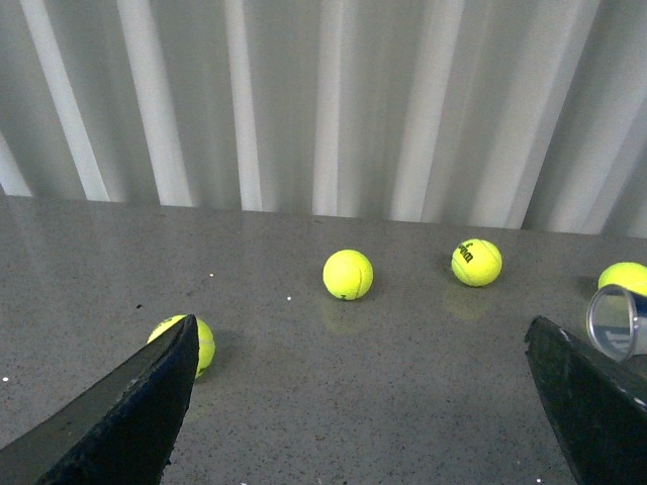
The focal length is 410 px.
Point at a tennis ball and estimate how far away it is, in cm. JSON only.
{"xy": [347, 268], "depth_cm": 52.3}
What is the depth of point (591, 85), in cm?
63.8
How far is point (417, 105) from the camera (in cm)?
65.1
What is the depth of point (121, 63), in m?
0.66
